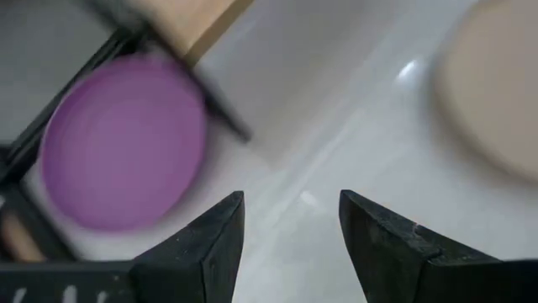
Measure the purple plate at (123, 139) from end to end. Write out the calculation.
Actual size ~ 20.2 cm
Endpoints: (73, 218), (178, 68)
Size in pixels = sqrt((178 - 73)**2 + (218 - 68)**2) = 183 px
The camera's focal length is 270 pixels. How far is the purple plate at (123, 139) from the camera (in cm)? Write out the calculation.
Distance from the camera = focal length * actual size / size in pixels = 270 * 20.2 / 183 = 29.8 cm
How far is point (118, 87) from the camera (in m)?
0.331
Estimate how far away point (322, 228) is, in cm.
25.8
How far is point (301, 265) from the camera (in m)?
0.253
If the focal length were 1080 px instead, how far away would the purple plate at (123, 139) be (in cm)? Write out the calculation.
Distance from the camera = focal length * actual size / size in pixels = 1080 * 20.2 / 183 = 119.2 cm
